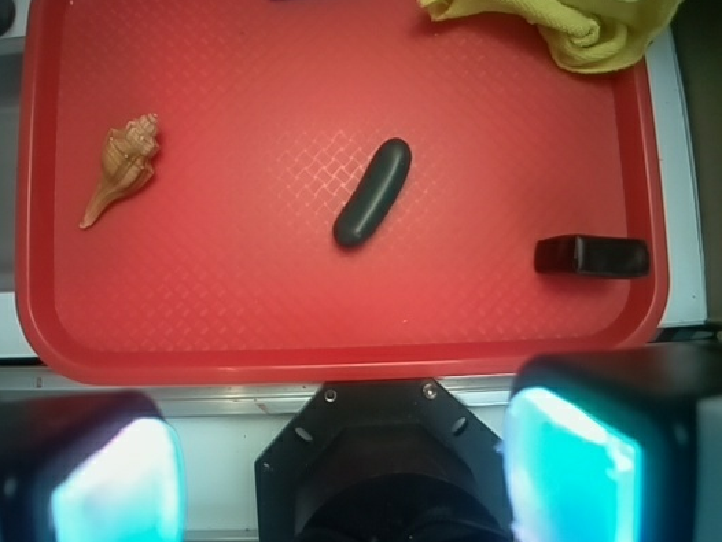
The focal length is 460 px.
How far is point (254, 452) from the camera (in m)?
0.278
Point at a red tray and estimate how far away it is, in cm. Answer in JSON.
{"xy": [331, 346], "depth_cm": 28.0}
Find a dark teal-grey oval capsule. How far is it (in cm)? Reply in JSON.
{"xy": [372, 194], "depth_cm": 26.7}
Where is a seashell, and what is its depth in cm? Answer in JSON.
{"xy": [122, 163], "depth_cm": 27.2}
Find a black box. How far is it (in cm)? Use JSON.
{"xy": [592, 255], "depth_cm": 24.2}
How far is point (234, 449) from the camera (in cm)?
27.8
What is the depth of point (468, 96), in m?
0.292
